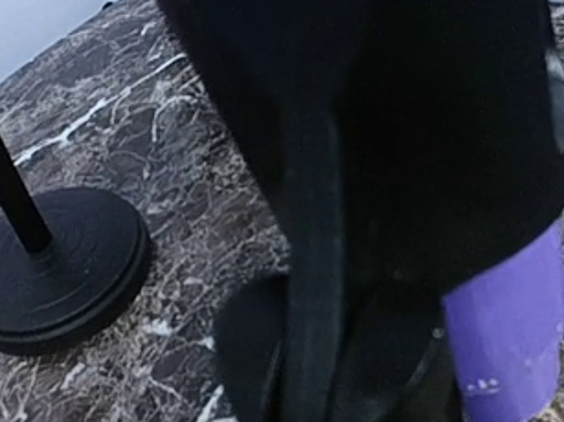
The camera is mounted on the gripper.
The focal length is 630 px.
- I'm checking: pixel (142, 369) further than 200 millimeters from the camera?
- yes
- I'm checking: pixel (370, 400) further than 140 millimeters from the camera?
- no
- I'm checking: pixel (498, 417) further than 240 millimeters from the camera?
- no
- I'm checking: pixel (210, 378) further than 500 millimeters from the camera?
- no
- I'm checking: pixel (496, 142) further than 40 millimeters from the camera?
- yes
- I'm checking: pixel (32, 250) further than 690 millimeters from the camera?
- no
